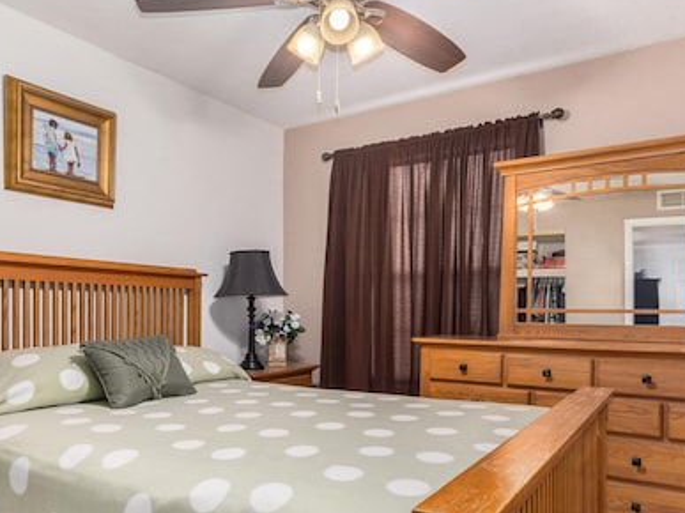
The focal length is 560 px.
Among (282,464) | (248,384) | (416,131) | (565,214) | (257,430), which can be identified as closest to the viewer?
(282,464)

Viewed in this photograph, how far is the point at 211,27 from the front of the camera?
2.65m

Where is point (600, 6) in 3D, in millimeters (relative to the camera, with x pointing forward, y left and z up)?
(2661, -1079, 1057)

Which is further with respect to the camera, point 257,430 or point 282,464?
point 257,430

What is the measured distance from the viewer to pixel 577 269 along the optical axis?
3.02 m

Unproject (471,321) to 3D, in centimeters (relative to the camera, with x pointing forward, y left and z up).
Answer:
(328, -71, -37)

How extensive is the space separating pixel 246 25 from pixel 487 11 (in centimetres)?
107

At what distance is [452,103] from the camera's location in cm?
355

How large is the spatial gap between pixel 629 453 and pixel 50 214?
2.74m

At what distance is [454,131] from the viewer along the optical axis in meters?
3.46

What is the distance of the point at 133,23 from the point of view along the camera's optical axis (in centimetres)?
258

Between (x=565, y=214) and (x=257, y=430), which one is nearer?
(x=257, y=430)

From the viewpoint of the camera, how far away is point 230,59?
2990mm

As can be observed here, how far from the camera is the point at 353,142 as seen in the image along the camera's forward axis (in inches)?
152

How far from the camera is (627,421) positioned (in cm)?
248

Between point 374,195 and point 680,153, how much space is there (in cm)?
158

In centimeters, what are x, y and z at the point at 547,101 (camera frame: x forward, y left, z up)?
(329, -108, 82)

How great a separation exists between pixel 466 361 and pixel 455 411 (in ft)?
3.03

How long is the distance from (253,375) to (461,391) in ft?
3.59

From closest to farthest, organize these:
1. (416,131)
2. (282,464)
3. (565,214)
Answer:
(282,464), (565,214), (416,131)

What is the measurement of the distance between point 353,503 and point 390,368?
99.2 inches

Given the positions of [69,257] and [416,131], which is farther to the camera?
[416,131]

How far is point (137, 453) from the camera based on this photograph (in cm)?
132
